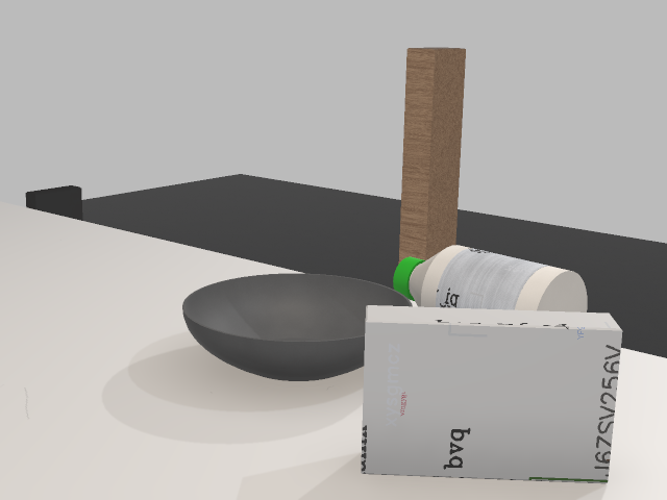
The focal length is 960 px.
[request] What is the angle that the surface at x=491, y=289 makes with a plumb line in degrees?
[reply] About 32°.
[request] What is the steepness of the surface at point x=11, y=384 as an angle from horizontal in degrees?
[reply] About 0°.
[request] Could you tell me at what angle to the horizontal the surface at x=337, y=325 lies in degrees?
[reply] About 34°.
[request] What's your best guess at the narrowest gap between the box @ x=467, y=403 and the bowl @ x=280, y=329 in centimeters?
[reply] About 6.2cm.
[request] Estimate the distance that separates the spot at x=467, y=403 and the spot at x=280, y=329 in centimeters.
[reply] About 22.3cm.
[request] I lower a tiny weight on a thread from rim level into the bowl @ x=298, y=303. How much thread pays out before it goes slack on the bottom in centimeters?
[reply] About 3.6cm.
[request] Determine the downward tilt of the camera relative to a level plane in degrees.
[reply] About 14°.
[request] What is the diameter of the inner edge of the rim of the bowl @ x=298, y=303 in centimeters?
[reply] About 14.0cm.
